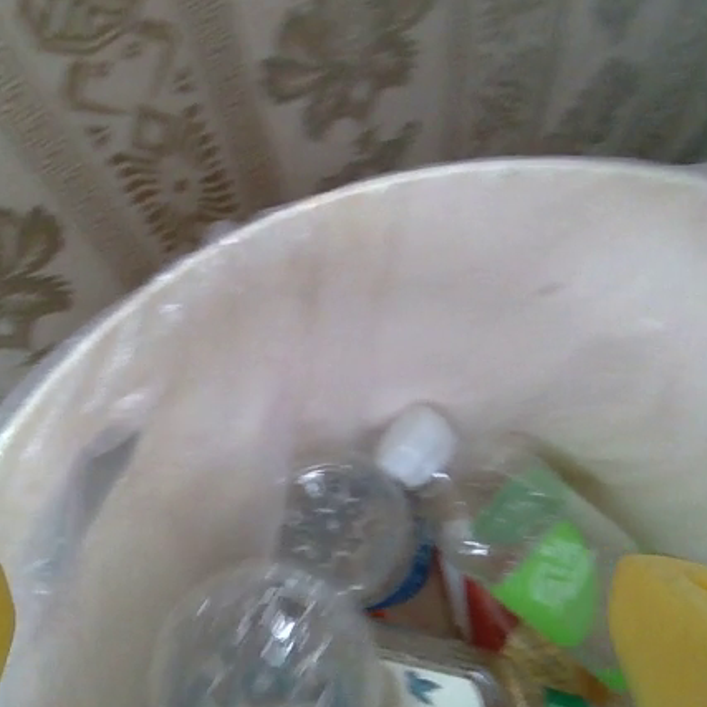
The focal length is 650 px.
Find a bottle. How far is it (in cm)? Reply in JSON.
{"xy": [514, 537], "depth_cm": 26.1}
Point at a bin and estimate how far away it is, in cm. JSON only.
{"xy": [616, 310], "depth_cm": 19.2}
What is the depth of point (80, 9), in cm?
14.4
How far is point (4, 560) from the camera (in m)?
0.151
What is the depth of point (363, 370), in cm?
23.3
